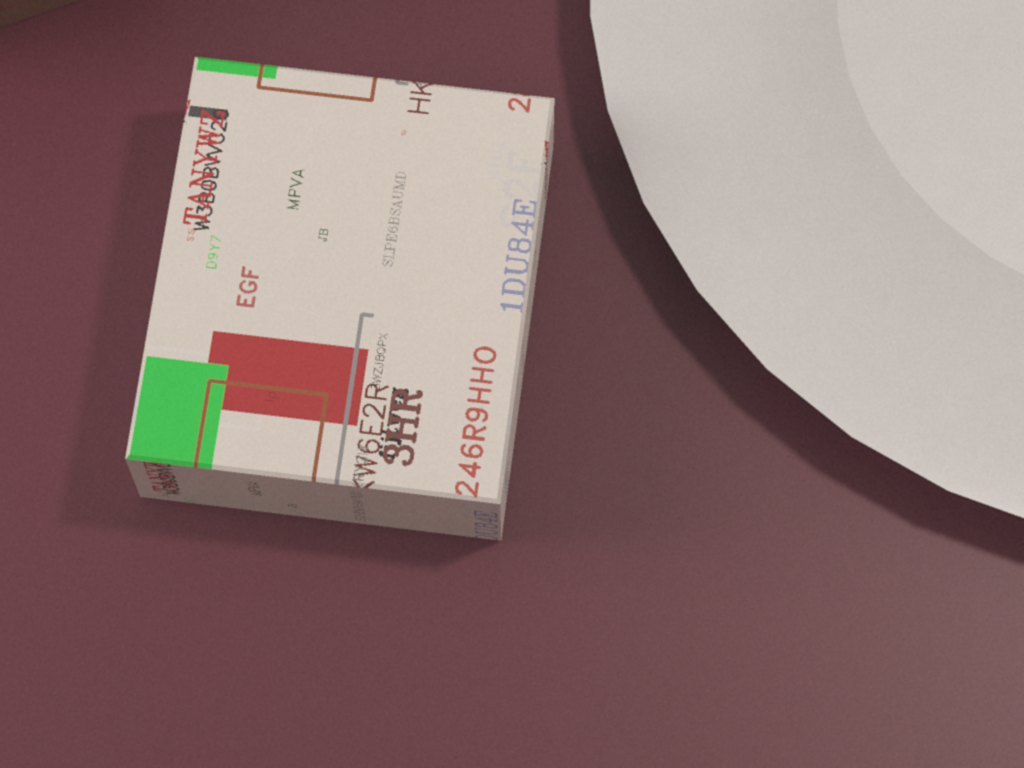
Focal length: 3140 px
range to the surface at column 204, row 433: 630 millimeters.
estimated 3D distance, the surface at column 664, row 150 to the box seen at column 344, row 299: 78 millimeters.
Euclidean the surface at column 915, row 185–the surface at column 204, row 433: 163 millimeters.
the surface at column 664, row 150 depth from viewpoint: 664 millimeters.
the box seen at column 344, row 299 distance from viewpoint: 639 millimeters.
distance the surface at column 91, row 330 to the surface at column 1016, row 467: 196 millimeters.
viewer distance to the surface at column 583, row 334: 667 millimeters.
